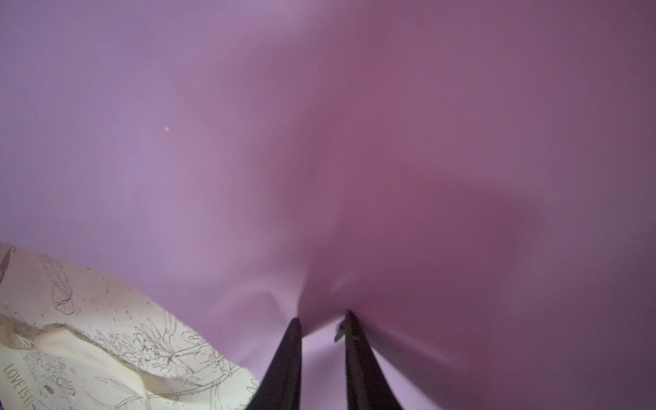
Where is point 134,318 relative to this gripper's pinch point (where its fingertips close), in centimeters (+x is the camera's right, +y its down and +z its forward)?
(-12.8, 2.6, 6.4)

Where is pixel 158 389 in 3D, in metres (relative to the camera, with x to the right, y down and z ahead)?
(-0.128, 0.139, 0.181)

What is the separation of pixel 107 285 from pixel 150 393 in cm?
9.9

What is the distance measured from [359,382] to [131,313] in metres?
0.172

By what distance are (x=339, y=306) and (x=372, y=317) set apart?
0.043 ft

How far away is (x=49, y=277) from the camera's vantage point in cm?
18.9

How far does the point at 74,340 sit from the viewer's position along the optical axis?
0.212 metres

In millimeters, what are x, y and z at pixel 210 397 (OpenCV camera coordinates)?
(-75, 125, 155)

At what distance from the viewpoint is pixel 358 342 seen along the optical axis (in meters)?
0.077

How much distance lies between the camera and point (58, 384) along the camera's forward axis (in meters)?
0.277

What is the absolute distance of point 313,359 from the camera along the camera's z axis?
0.103 metres

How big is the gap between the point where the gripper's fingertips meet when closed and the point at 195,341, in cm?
9.4

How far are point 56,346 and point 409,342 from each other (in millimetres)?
354

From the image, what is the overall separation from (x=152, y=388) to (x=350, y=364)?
20.4 centimetres

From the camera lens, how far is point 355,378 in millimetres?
67

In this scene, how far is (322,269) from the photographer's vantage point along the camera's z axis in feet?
0.287

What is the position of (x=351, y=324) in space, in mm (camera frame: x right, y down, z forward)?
(11, 44, 86)

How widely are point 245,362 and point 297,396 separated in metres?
0.066

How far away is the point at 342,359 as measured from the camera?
9.8 cm

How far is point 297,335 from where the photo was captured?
82 mm
